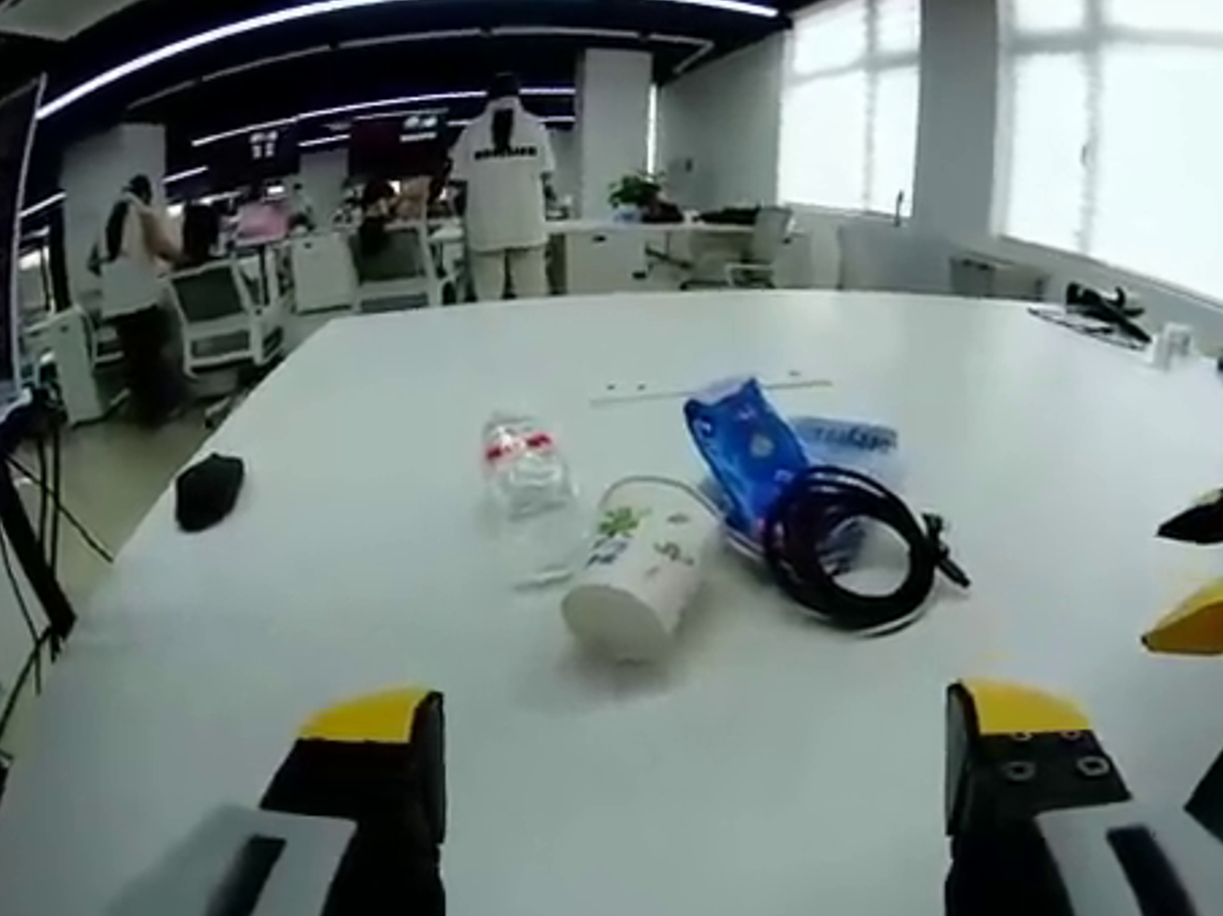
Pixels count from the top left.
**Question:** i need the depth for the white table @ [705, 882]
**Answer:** 16.3 centimetres

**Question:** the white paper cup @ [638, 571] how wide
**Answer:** 5.5 centimetres

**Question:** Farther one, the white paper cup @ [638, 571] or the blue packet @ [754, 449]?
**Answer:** the blue packet

